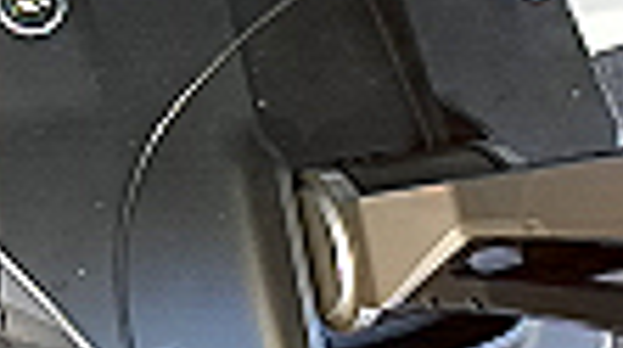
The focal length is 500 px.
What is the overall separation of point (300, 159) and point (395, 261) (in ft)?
0.60

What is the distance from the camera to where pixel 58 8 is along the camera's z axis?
0.39 meters

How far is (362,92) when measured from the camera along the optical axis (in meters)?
0.52

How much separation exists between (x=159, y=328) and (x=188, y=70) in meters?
0.22

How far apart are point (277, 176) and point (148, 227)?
0.11 m

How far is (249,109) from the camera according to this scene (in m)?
0.44

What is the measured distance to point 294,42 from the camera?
519mm

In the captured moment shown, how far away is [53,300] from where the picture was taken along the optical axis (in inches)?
13.66

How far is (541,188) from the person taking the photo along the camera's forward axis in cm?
22.8

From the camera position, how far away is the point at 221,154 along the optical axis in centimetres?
42.1

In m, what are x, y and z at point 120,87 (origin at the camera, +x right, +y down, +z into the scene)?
(-0.159, -0.073, 0.402)

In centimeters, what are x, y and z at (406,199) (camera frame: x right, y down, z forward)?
(5.3, 1.4, 29.8)

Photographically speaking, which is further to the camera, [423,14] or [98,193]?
[423,14]

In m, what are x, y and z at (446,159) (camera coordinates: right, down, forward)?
(0.104, -0.011, 0.412)

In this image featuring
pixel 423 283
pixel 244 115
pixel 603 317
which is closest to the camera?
pixel 603 317

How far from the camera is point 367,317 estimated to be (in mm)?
352

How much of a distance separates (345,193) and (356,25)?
26.5 cm

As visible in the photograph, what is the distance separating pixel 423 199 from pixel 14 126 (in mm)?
303

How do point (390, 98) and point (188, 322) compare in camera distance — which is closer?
point (188, 322)

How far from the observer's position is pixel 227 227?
405mm

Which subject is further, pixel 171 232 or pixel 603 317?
pixel 171 232

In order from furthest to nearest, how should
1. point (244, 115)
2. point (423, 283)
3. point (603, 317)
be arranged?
1. point (244, 115)
2. point (423, 283)
3. point (603, 317)

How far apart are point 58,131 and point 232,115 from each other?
0.14m
